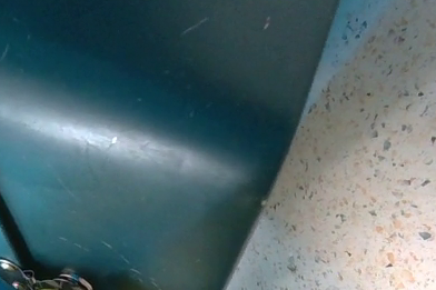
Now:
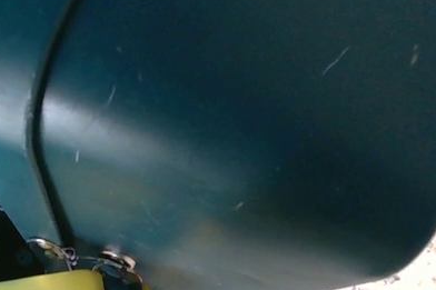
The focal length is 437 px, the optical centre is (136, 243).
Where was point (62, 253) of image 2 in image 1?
moved
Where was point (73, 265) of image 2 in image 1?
moved
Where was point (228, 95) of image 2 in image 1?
moved
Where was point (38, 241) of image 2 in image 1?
moved
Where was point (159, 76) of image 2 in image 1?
moved
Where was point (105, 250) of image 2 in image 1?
moved
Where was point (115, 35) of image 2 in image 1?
moved
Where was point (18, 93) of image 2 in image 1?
moved
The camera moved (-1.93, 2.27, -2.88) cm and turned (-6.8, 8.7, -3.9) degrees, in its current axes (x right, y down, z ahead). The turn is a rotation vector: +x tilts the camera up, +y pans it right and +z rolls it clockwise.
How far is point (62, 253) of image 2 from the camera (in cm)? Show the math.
In image 1: it moved, so can't triangulate
Estimated depth ≈ 13.6 cm
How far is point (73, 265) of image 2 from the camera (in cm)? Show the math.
In image 1: it moved, so can't triangulate
Estimated depth ≈ 13.9 cm
